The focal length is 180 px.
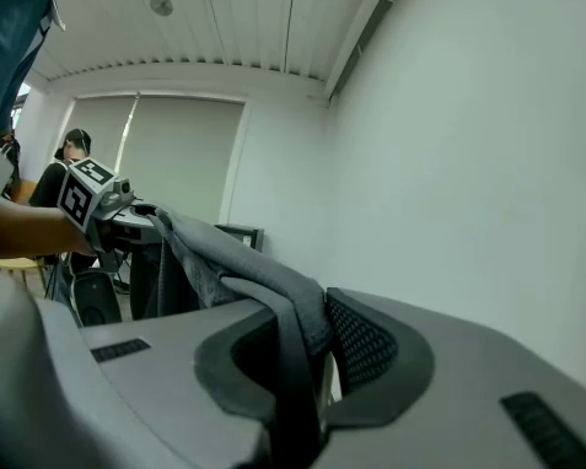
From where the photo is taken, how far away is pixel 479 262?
317 millimetres

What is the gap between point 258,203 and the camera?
78.13 inches

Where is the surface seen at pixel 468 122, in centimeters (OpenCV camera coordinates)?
(50.1, -30.6, 32.0)

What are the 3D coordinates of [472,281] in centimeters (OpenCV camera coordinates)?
(42.8, 13.9, 33.0)

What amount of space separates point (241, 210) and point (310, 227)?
2.527 ft

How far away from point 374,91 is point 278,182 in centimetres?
131.3

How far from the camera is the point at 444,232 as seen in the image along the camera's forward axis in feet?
1.449

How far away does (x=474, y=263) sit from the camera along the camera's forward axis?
0.330m

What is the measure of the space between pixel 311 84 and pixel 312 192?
4.493 ft

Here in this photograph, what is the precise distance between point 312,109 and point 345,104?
48.9cm

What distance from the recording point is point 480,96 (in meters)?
0.257

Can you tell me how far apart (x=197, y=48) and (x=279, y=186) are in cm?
190.2

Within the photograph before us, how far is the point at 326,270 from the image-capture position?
1.654 m

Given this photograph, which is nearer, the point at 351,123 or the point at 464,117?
the point at 464,117

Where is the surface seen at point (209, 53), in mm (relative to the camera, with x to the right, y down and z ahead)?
(-1063, -1986, 1436)

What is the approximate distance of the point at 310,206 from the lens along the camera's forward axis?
1.989 metres

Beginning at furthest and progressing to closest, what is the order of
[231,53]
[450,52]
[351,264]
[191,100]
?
[191,100] → [231,53] → [351,264] → [450,52]

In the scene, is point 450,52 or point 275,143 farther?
point 275,143

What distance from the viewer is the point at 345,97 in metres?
1.554

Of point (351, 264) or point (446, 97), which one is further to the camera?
point (351, 264)

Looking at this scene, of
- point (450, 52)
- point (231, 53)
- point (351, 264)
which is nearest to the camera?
point (450, 52)

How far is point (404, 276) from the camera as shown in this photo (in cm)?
59.8

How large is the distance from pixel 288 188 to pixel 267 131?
704 millimetres
